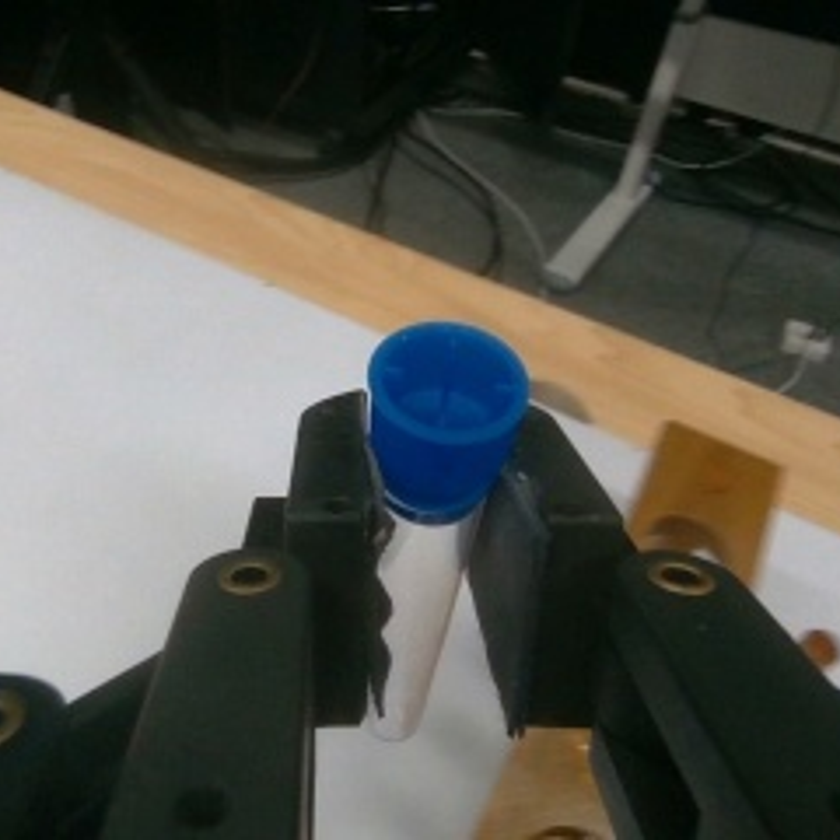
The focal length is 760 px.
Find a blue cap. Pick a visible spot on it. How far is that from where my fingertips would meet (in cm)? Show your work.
Where the fingertips would meet: pixel (405, 463), depth ≈ 11.2 cm
Blue cap: pixel (446, 376), depth ≈ 8.5 cm
Ahead = object depth − fingertip depth = 8.5 − 11.2 = -2.7 cm
Right of the fingertips ≈ 0.2 cm
Down from the fingertips ≈ -1.1 cm
Straight-line distance = √(ahead² + right² + down²) = √((-2.7)² + 0.2² + (-1.1)²) = 2.9 cm
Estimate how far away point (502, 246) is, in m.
1.553
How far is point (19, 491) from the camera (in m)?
0.305
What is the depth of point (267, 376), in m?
0.355
